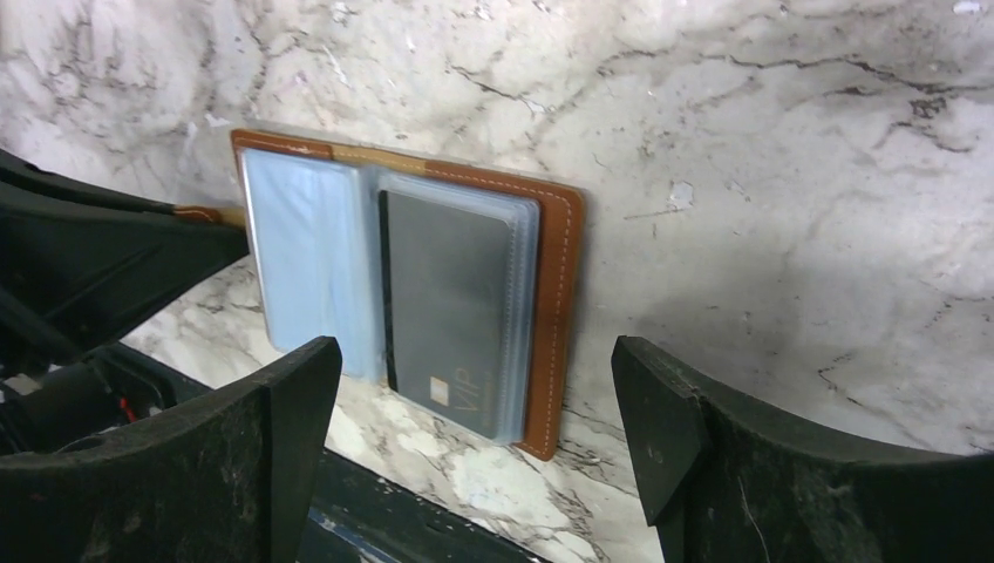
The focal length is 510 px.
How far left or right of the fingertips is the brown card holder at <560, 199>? right: 25 mm
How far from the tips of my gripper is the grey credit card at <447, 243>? 39 mm
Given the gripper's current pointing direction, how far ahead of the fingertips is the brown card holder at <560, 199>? 33 mm
